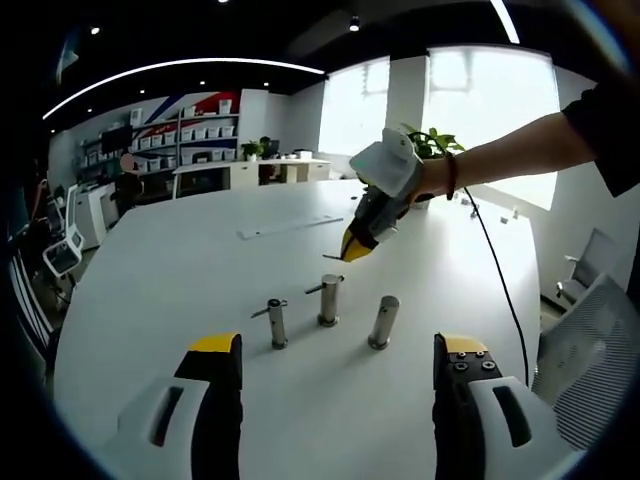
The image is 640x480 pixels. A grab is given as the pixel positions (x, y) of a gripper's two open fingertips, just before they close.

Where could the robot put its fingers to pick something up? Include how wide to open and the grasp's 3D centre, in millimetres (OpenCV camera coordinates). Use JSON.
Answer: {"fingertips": [[366, 317], [401, 327]], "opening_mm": 41, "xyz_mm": [56, 85, 213]}

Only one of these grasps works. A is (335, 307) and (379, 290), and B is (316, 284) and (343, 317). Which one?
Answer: B

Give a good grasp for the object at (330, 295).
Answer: [[304, 305], [350, 295]]

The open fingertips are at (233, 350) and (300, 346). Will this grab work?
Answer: No

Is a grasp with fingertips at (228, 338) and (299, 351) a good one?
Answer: No

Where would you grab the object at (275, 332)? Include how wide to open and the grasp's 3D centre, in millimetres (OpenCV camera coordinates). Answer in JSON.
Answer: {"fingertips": [[252, 336], [286, 317]], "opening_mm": 43, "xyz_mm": [-62, 84, 195]}

